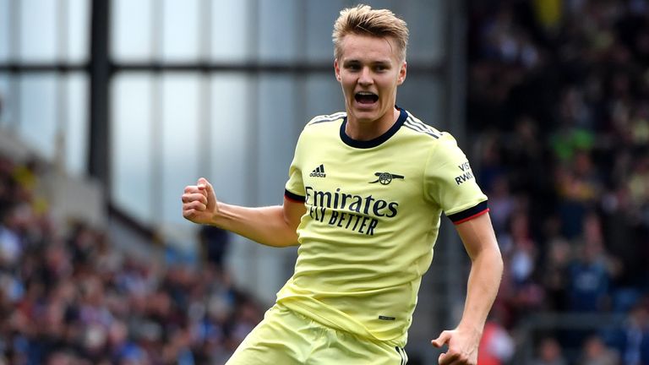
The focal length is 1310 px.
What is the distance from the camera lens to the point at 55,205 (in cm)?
2033

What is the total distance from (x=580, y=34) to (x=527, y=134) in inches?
107

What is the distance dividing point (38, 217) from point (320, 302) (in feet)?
40.5

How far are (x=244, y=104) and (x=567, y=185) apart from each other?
267 inches

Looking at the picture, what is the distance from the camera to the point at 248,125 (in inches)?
928

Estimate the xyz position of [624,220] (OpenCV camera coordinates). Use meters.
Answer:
(4.26, 0.53, 18.55)

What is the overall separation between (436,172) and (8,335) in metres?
9.53

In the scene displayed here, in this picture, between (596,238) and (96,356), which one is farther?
(596,238)

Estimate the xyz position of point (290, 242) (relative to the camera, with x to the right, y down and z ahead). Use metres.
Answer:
(-0.16, 0.28, 6.12)

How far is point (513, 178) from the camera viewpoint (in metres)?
19.8

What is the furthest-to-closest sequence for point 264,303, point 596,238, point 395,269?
point 264,303 → point 596,238 → point 395,269

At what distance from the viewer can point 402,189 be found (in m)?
5.38

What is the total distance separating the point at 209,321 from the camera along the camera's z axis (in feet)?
56.5

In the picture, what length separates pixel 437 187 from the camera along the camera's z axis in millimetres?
5340

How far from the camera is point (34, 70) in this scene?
23297mm

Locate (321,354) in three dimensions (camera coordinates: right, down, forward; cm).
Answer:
(-1, 71, 537)

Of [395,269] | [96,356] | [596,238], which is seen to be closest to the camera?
[395,269]

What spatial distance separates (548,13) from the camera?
22.4 meters

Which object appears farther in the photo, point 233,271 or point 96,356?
point 233,271

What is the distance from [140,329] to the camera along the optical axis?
52.4 ft

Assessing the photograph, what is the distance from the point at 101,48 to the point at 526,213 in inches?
330

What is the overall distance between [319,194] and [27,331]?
9200 mm
